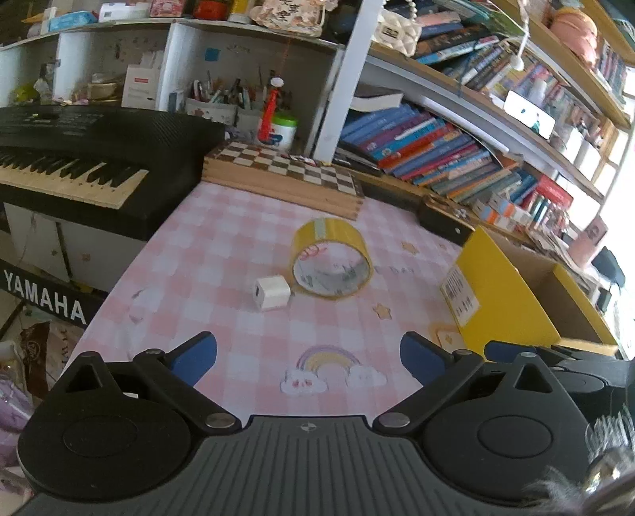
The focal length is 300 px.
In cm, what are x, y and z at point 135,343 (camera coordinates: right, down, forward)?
(-14.8, 6.8, 22.1)

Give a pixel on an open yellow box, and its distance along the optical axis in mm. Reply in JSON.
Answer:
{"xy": [504, 293], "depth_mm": 293}

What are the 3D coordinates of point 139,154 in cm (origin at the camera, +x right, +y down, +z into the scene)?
(-29.3, -19.2, 43.7)

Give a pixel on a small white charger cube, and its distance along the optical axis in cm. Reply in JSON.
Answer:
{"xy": [272, 293], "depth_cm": 28.8}

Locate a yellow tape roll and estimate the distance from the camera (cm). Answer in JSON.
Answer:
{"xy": [332, 261], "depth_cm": 40.4}

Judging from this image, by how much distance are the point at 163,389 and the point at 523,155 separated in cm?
105.7

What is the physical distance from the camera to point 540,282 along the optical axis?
0.42 metres

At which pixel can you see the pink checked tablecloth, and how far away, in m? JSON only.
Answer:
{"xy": [222, 254], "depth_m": 0.352}

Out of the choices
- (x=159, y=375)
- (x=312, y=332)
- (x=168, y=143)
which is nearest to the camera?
(x=159, y=375)

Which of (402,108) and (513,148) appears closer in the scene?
(402,108)

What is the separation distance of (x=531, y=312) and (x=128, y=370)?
1.111ft

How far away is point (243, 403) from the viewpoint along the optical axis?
21.3 centimetres

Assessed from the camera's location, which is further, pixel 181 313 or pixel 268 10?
pixel 268 10

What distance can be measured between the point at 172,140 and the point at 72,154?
0.21 m

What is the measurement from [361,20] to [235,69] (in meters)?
0.44

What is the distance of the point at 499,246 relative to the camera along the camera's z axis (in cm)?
38.1

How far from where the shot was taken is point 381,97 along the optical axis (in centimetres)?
56.1

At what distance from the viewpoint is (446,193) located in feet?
2.39

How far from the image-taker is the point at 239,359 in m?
0.24

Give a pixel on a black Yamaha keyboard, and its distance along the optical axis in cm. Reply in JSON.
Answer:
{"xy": [67, 158], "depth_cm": 39.7}

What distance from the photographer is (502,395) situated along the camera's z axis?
0.06m

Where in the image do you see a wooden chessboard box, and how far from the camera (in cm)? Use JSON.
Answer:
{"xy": [284, 176], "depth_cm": 48.3}

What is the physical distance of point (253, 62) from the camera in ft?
2.32
